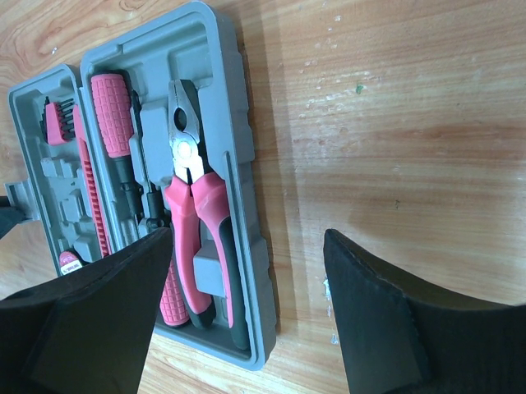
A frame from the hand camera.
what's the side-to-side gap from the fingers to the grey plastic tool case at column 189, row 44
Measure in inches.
1.3 in to the left
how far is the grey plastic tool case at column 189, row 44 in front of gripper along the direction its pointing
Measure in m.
0.092 m
